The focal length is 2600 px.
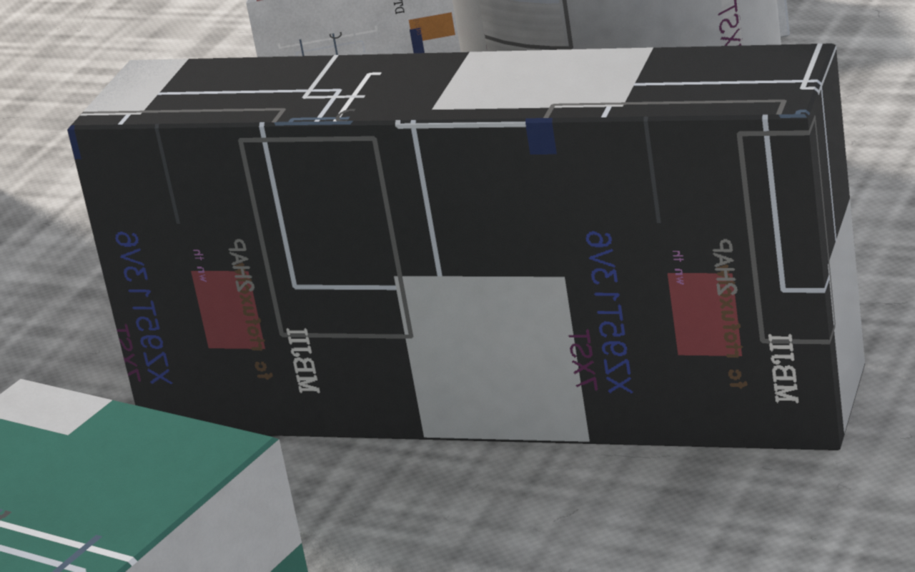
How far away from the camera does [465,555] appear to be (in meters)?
0.600

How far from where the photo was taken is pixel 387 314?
631 millimetres

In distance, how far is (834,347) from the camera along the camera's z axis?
60.5 centimetres

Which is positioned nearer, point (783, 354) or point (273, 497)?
point (273, 497)

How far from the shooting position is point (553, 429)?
0.634 metres

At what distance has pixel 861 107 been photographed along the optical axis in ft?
2.545

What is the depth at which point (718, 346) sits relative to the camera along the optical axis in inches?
23.95

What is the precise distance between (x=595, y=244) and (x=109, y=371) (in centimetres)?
16.4

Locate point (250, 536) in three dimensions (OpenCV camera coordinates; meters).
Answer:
(-0.041, 0.049, 0.513)

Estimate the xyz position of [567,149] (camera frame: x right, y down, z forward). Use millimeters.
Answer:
(25, -31, 593)

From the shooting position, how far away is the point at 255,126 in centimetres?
61.4

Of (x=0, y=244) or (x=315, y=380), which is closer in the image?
(x=315, y=380)

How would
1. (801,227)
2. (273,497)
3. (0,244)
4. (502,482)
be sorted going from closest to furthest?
(273,497) → (801,227) → (502,482) → (0,244)

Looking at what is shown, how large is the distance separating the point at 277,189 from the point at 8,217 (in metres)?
0.202

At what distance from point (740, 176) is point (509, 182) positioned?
2.16 inches

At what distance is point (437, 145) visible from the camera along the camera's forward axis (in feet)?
1.978

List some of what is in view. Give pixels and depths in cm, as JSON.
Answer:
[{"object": "box", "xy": [484, 244], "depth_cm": 61.3}]

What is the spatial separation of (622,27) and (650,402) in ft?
0.351
